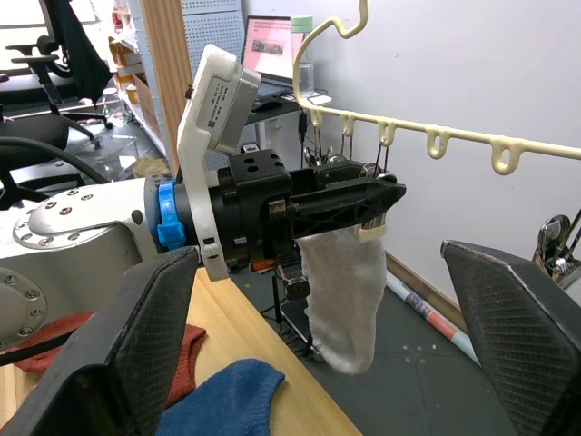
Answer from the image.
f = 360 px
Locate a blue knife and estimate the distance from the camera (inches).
Not visible.
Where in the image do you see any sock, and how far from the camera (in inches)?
(x=340, y=290), 10.7 inches
